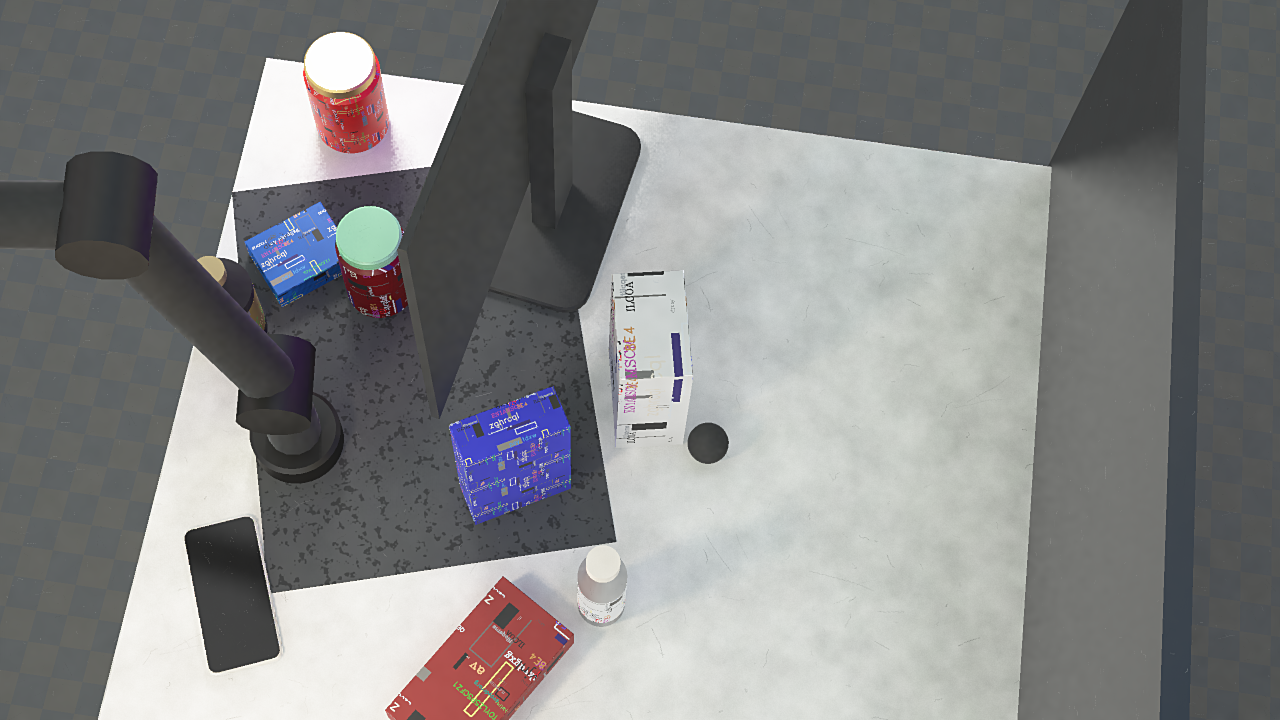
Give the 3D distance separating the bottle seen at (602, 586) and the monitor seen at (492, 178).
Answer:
37 centimeters.
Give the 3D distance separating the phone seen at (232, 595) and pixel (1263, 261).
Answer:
158 centimeters.
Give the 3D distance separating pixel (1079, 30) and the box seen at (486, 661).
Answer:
153 centimeters.
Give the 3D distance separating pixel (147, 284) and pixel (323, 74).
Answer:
47 centimeters.
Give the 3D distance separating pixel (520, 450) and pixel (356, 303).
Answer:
29 centimeters.
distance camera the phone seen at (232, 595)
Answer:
171 centimeters.
